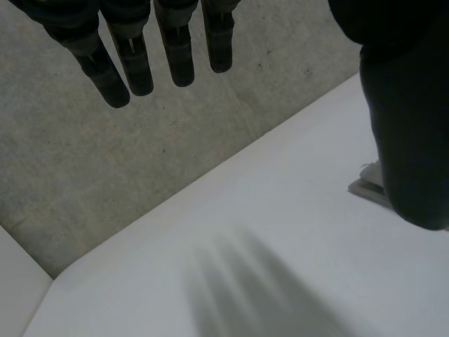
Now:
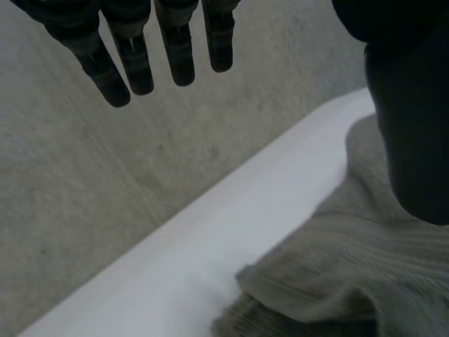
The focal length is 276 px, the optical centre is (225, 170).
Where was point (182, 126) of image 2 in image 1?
[281, 45]
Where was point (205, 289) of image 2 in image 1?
[328, 171]
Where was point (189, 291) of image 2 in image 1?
[311, 174]
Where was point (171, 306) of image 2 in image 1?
[296, 183]
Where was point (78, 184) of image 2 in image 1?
[190, 95]
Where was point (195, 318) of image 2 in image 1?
[326, 187]
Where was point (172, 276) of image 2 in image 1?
[287, 167]
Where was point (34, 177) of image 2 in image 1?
[156, 87]
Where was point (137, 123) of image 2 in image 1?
[240, 40]
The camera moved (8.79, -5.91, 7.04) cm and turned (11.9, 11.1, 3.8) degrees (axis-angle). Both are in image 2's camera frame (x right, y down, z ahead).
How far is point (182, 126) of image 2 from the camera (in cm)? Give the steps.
In image 1: (281, 45)
Lens distortion: small
Corrected for the turn = (281, 45) rotated by (-11.9, -11.1, -3.8) degrees = (219, 109)
Disparity in x = 219 − 182 = 37 px
Pixels from centre = 219 − 225 = -6 px
Depth = (focal length × move right − pixels from centre × move ahead) ÷ disparity = (276 × 8.79 − (-6) × 7.04) ÷ 37 = (2426.04 − (-42.24)) ÷ 37 = 2468.28 ÷ 37 = 66.7 cm
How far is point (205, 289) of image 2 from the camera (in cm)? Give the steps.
In image 1: (328, 171)
Lens distortion: small
Corrected for the turn = (328, 171) rotated by (-11.9, -11.1, -3.8) degrees = (274, 223)
Disparity in x = 274 − 205 = 69 px
Pixels from centre = 274 − 225 = 49 px
Depth = (focal length × move right − pixels from centre × move ahead) ÷ disparity = (276 × 8.79 − 49 × 7.04) ÷ 69 = (2426.04 − 344.96) ÷ 69 = 2081.08 ÷ 69 = 30.2 cm
